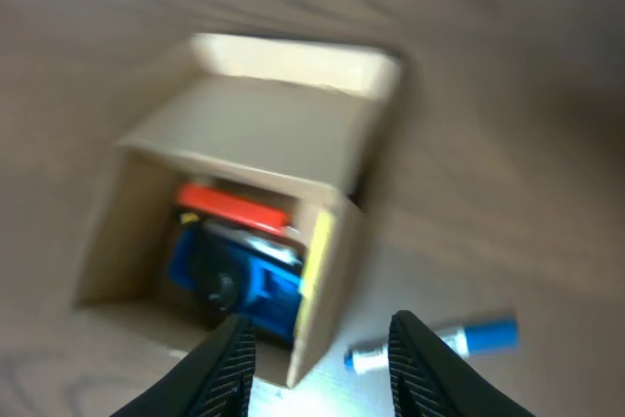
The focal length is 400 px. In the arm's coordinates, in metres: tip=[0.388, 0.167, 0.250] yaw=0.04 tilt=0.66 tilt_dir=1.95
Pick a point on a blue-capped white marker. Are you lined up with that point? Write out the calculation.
Blue-capped white marker: at (488, 337)
Where the gripper would land if lowered vertically: (394, 291)
Error right in the image: about 0.073 m
Error up in the image: about -0.033 m
Image right, in the arm's axes = (cos(yaw), sin(yaw)) = (cos(0.04), sin(0.04)) = (0.999, 0.040)
Image up, in the arm's axes = (-sin(yaw), cos(yaw)) = (-0.040, 0.999)
Move = error right * image right + error up * image up = 0.073 * (0.999, 0.040) + (-0.033) * (-0.040, 0.999) = (0.074, -0.030) m
Target = tip + move = (0.388, 0.167) + (0.074, -0.030) = (0.462, 0.137) m
Distance to move = sqrt(0.074^2 + (-0.030)^2) = 0.080 m
Lined up (within 0.02 m)? 0.080 >= 0.02, so no
